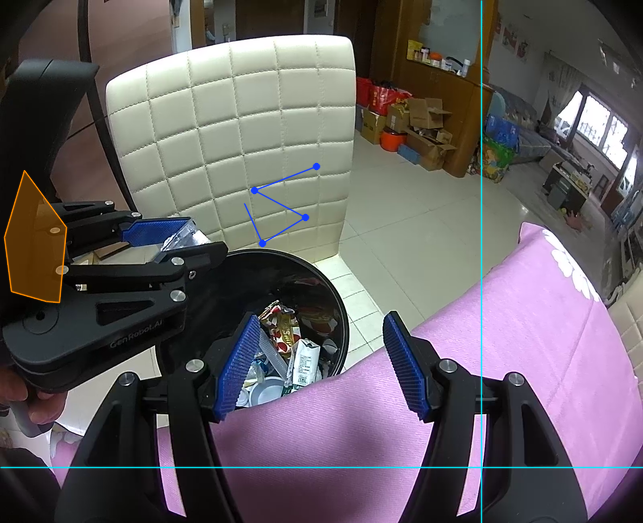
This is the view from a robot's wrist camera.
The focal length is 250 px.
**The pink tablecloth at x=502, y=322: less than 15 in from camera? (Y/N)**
Y

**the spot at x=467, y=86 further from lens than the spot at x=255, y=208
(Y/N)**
Y

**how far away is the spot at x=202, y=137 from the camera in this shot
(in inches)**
11.7 in

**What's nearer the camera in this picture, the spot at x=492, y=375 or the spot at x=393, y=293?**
the spot at x=492, y=375

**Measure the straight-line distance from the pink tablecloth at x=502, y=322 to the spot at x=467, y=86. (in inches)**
78.5 in

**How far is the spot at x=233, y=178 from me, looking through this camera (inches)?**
14.4 in

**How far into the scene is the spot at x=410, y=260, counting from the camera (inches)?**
48.2 in

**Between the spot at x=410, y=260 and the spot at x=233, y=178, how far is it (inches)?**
41.6 in

